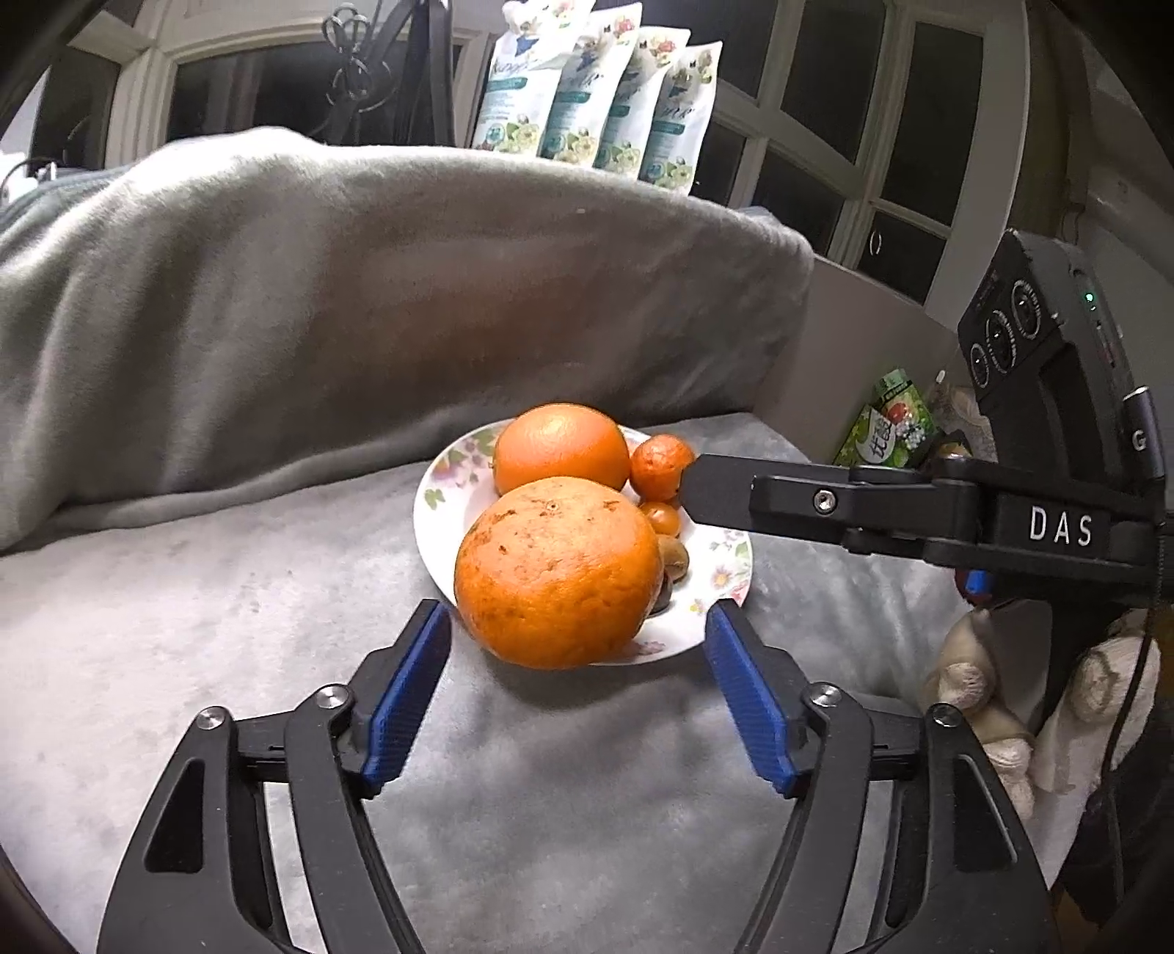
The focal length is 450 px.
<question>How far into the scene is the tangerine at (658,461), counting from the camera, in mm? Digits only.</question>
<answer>245</answer>
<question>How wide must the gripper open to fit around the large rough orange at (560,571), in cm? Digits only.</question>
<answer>6.4</answer>
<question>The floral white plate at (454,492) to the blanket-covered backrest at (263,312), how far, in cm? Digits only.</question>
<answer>14.2</answer>
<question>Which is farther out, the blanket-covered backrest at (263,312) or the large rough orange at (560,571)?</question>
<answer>blanket-covered backrest</answer>
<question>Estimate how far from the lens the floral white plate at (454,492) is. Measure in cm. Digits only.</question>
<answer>23.3</answer>
